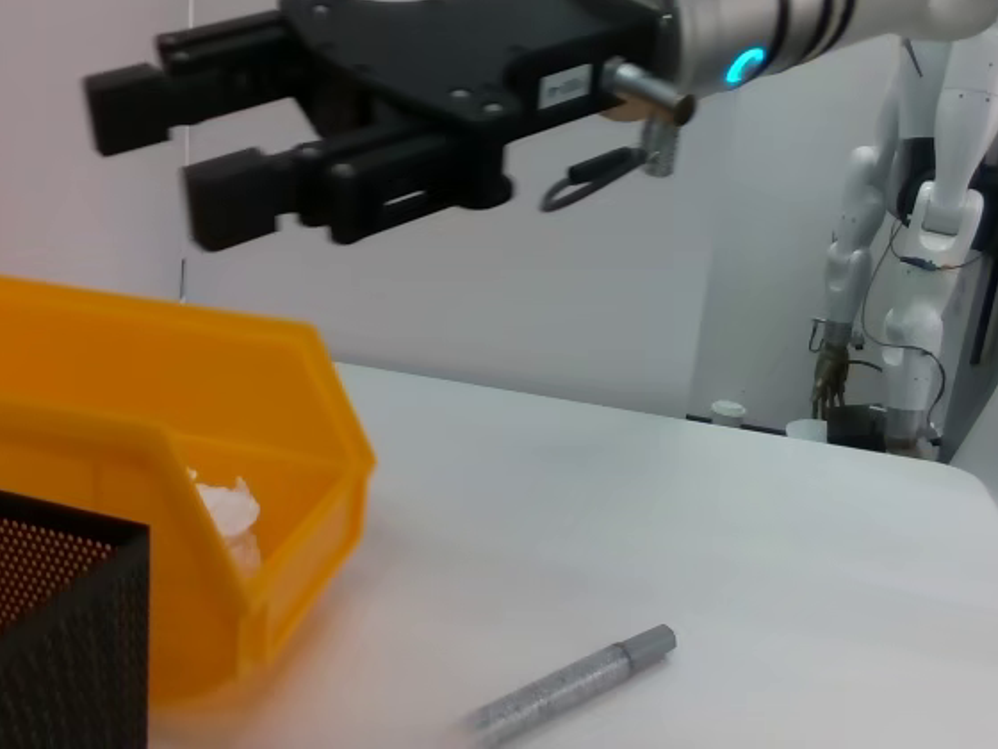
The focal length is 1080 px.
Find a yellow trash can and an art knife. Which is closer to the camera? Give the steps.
Yellow trash can: pixel (147, 427), depth ≈ 36.2 cm
Art knife: pixel (574, 687), depth ≈ 42.9 cm
Compare the depths: 36.2 < 42.9
Closer to the camera: yellow trash can
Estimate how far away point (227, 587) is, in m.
0.369
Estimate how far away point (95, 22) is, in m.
0.687
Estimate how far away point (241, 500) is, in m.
0.454
